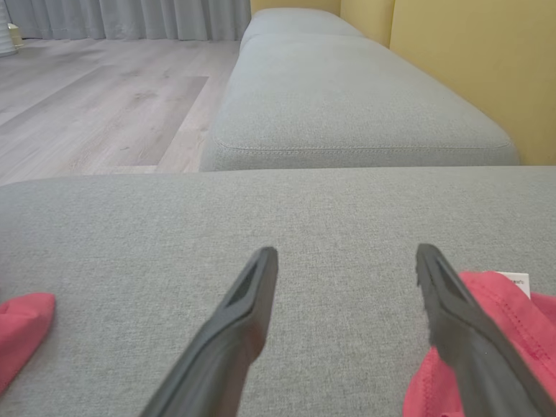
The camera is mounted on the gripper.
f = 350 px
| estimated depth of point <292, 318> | 8.4 in |
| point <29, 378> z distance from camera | 7.9 in |
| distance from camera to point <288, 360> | 7.5 in |
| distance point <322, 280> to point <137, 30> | 151.4 in |
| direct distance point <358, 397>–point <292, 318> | 2.4 in |
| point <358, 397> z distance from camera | 6.7 in |
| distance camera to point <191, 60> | 107.7 in |
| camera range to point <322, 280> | 9.4 in |
